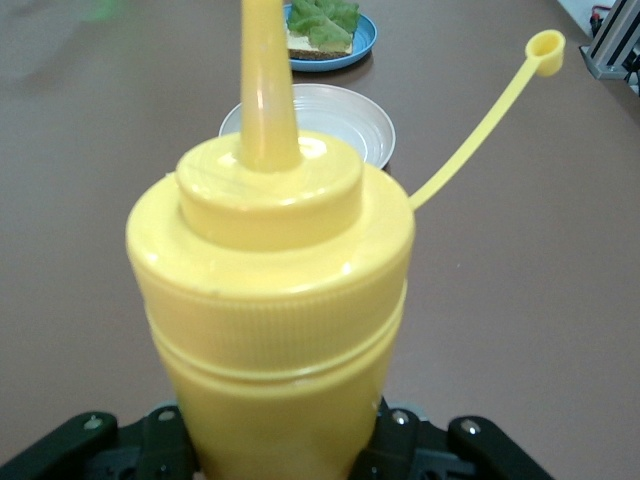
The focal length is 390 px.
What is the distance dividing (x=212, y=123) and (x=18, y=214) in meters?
0.230

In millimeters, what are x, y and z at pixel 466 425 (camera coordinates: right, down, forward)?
(40, 51, 106)

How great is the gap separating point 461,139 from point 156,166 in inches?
14.22

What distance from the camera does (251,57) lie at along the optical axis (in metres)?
0.067

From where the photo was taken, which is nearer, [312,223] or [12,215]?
[312,223]

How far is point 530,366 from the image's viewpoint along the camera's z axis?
302 millimetres

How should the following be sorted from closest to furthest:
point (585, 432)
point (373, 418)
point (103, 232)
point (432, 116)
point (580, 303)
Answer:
point (373, 418) < point (585, 432) < point (580, 303) < point (103, 232) < point (432, 116)

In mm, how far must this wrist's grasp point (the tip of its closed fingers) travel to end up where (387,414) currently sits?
58

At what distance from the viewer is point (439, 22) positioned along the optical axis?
26.14 inches

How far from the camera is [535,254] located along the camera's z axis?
36.8 cm

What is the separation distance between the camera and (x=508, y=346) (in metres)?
0.312

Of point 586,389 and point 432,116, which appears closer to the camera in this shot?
point 586,389

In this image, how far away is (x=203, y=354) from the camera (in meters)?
0.070

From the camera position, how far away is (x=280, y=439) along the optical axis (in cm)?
8.3

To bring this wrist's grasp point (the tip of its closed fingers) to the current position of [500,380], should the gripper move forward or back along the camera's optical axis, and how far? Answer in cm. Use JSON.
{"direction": "forward", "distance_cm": 13.1}

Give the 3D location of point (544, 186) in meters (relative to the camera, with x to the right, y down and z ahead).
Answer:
(0.245, -0.061, 0.424)

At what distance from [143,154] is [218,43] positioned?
0.886 feet

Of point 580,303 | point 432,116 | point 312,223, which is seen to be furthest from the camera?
point 432,116

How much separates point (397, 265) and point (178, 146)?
44.3cm

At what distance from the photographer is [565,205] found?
40.8cm

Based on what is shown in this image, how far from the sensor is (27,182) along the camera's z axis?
1.373 ft

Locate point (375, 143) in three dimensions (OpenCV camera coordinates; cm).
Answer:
(6.2, -11.5, 45.2)

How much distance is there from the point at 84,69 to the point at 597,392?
28.22 inches

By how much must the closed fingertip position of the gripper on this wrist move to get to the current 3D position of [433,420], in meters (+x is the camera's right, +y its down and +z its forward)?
(0.091, 0.069, 0.113)

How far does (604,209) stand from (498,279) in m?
0.164

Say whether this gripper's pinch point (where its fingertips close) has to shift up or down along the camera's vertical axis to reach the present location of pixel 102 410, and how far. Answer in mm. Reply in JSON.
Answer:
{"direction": "down", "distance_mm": 65}

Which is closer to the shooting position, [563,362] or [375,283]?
[375,283]
